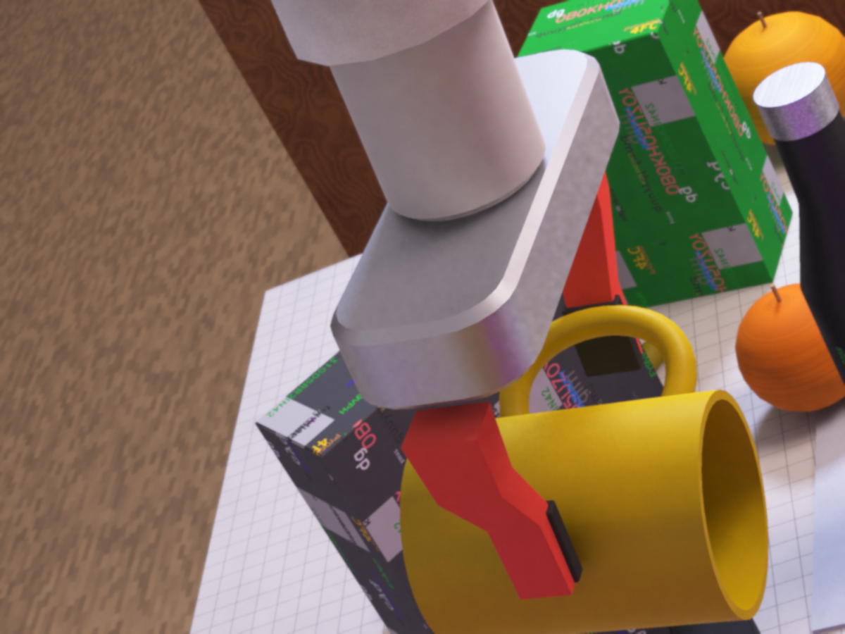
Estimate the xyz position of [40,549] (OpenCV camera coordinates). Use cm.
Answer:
(-49.7, 30.2, 274.3)

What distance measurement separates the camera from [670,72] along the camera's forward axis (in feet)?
3.636

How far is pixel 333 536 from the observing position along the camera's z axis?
2.998ft

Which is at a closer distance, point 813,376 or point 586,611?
point 586,611

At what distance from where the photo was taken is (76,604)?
8.515 ft

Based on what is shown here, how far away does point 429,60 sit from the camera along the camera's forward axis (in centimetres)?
56.8

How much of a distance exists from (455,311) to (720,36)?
1047 millimetres

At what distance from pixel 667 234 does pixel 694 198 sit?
3.1 centimetres

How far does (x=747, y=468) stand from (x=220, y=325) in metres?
2.374

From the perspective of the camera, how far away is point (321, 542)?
1.177 meters

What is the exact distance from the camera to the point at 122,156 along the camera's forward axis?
12.164 feet

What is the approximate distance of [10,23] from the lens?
4.637m

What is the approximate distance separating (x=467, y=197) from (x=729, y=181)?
1.898 feet

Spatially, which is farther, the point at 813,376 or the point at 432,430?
the point at 813,376

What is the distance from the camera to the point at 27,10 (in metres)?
4.657

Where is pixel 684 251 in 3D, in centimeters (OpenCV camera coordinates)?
(14.7, -3.6, 118.1)
